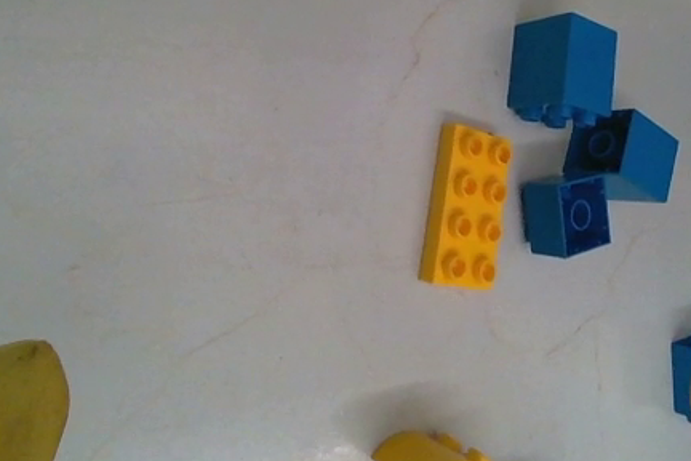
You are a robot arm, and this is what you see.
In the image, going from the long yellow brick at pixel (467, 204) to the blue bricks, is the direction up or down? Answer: up
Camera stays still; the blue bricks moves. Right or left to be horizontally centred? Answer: left
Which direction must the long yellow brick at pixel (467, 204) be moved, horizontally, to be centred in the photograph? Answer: left
